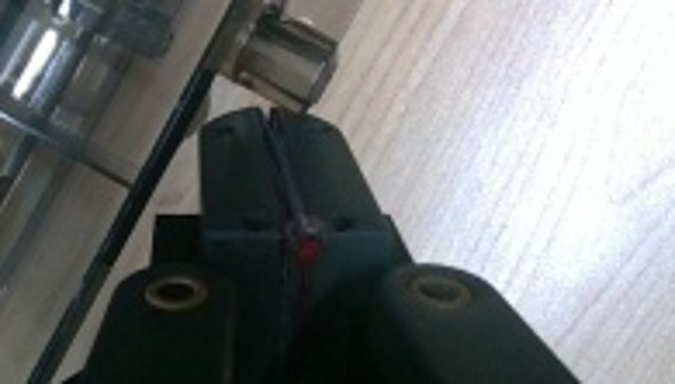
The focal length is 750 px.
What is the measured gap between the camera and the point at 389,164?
18.4cm

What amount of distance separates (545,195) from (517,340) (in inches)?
4.64

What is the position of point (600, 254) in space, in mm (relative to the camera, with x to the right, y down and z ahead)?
(59, 14, 188)

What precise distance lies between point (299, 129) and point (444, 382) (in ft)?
0.196

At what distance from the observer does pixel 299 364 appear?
0.086 meters

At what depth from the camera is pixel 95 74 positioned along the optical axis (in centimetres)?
17.9

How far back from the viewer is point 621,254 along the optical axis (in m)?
0.188

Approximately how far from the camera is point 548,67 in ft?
0.607

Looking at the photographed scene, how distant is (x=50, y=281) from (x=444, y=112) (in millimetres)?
105

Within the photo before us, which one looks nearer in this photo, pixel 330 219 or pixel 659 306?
pixel 330 219

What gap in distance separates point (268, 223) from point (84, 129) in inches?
4.34

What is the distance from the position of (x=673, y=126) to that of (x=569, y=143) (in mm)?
23

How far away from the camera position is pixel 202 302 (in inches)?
2.90

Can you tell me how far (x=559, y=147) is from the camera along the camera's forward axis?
0.186m

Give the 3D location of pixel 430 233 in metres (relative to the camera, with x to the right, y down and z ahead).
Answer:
(0.021, 0.010, 0.186)

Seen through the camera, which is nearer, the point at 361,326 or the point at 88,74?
the point at 361,326

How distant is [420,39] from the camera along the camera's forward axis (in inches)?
7.22

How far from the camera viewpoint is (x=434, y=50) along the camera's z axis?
184mm

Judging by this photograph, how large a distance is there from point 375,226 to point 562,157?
0.366 ft

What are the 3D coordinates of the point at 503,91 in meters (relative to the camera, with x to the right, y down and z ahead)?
(0.038, -0.024, 0.185)

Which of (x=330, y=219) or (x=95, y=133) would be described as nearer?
(x=330, y=219)
